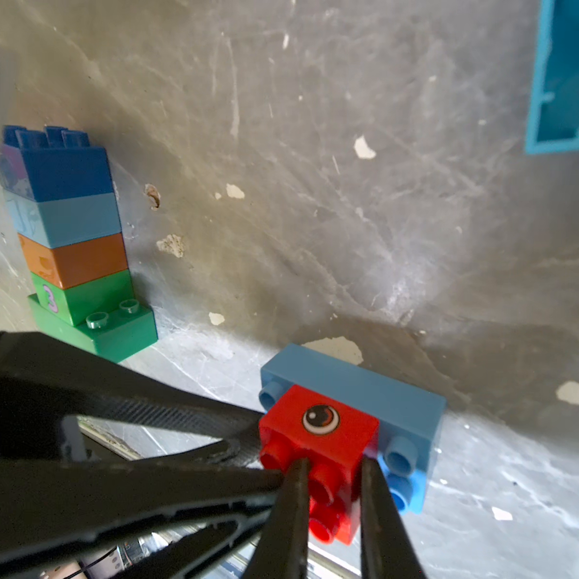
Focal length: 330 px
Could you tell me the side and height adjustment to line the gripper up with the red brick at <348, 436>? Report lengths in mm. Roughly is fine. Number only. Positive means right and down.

5, -15

